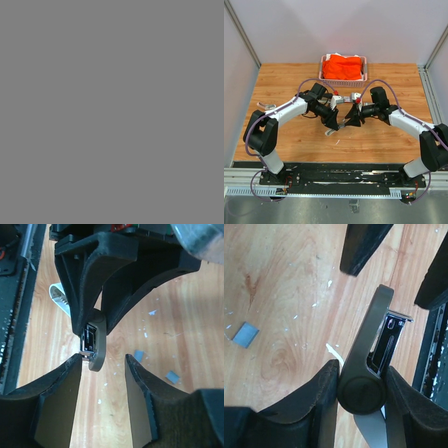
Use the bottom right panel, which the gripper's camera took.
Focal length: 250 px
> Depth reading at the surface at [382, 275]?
10.6 inches.
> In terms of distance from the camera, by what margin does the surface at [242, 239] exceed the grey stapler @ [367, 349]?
3.5 inches.
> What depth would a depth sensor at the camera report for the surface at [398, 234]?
10.9 inches.
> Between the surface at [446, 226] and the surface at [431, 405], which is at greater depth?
The surface at [446, 226].
